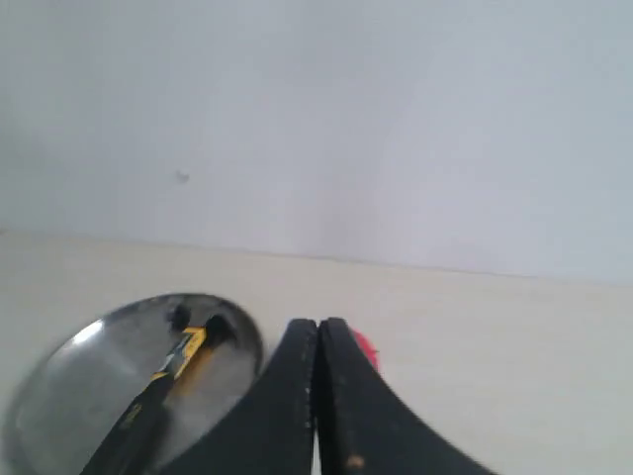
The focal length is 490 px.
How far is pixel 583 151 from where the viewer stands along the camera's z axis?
49.8 cm

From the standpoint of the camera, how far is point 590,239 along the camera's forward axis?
1.816 ft

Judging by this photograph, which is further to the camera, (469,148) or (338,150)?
(338,150)

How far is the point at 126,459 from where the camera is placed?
43.2 centimetres

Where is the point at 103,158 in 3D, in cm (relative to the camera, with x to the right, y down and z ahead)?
(-30.1, -8.6, 70.0)

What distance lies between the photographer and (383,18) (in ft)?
1.567

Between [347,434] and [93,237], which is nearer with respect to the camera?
[347,434]

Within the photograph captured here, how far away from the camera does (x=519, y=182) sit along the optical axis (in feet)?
1.761

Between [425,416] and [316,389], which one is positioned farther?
[425,416]

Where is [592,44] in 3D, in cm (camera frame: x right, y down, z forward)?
(24.8, -15.6, 43.9)

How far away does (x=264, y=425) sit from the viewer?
0.073 m

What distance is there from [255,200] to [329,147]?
0.461 feet

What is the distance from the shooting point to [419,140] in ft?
1.773

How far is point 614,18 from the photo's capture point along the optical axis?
0.423 meters

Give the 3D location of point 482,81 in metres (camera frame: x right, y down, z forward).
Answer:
(0.166, -0.136, 0.486)

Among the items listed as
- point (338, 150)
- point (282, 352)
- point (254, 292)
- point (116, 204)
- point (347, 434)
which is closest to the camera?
point (347, 434)

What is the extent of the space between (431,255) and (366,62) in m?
0.261

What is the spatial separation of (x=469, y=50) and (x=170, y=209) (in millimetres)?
461

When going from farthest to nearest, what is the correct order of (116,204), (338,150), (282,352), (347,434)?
(116,204) > (338,150) > (282,352) > (347,434)

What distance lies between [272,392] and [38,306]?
2.342 ft

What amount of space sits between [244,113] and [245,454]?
0.551 meters

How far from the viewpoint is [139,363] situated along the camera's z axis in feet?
1.856

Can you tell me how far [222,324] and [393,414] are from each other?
53.4 centimetres
